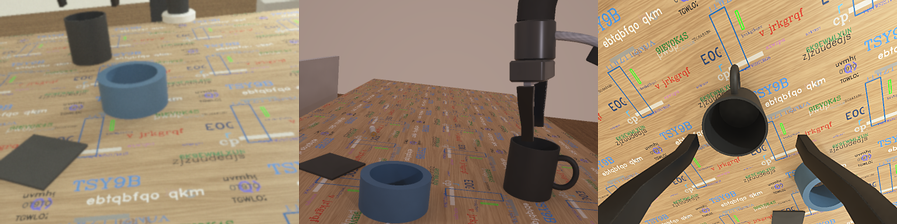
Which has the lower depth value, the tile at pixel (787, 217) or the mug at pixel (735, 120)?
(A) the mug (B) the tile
A
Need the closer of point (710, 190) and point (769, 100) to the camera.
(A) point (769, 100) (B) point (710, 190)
A
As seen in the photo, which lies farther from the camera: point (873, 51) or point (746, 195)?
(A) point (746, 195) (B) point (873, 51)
A
